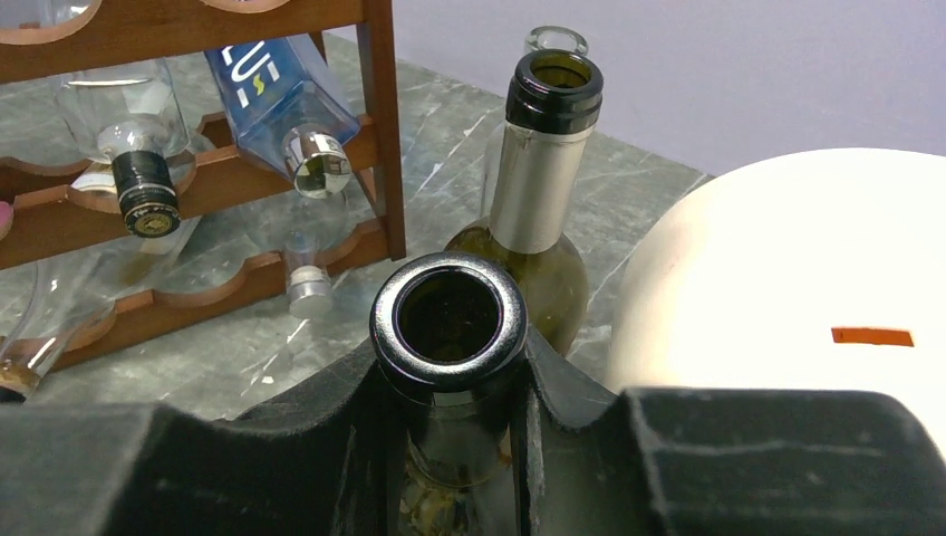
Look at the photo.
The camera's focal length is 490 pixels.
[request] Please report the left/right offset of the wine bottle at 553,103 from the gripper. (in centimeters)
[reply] 2.6 to the right
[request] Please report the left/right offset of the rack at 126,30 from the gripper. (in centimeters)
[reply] 16.6 to the left
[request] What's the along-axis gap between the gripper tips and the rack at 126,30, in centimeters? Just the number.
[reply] 15.2
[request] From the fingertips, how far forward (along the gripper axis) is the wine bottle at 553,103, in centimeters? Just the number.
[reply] 4.4
